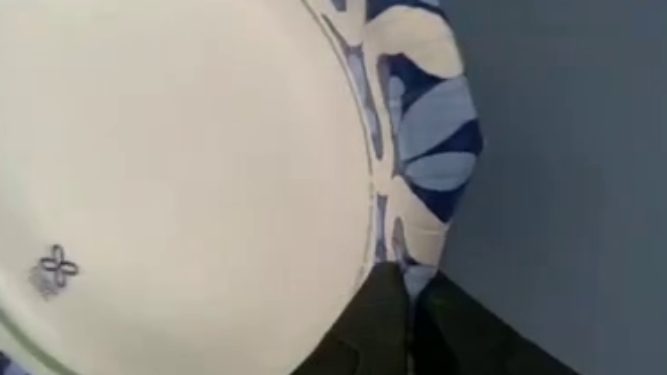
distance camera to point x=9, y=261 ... 151 millimeters
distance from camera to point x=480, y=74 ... 134 millimeters
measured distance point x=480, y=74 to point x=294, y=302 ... 71 millimeters
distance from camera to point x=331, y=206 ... 139 millimeters
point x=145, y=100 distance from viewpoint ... 143 millimeters
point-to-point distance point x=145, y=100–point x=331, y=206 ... 52 millimeters
